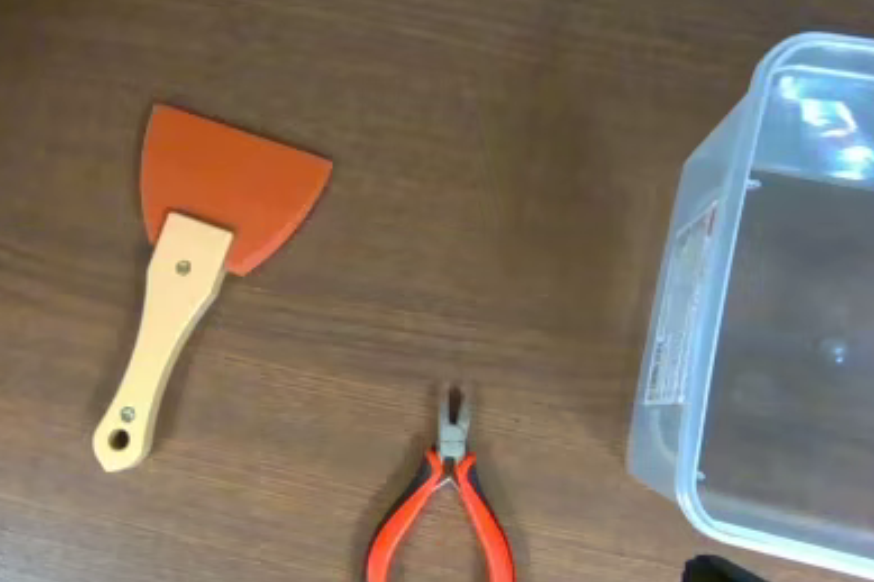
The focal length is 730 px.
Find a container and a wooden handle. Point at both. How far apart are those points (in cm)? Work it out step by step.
Container: pixel (843, 407), depth: about 34.1 cm
Wooden handle: pixel (189, 252), depth: about 35.8 cm
Difference across the image: about 32.0 cm
Depth difference = 35.8 - 34.1 = 1.7 cm
Straight-line distance = sqrt(difference across the image^2 + depth difference^2) = sqrt(32.0^2 + 1.7^2) = 32.0 cm
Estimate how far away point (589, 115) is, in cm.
36.4
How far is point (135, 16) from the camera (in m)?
0.39
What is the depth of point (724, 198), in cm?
26.2
